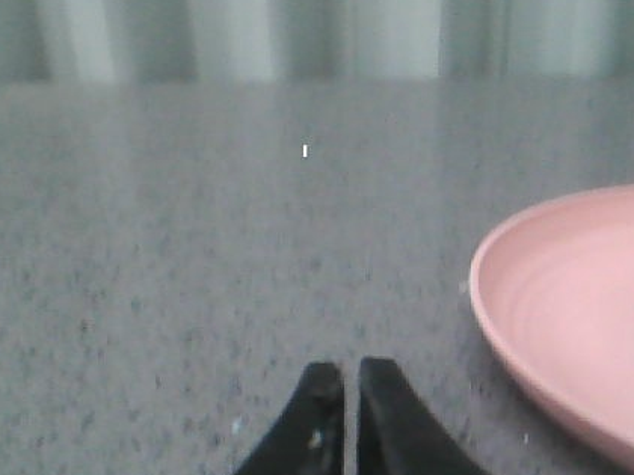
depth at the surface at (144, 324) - 0.288 metres
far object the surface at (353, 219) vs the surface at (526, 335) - The surface at (353, 219)
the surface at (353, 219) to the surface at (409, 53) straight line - 0.338 metres
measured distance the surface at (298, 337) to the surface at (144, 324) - 0.060 metres
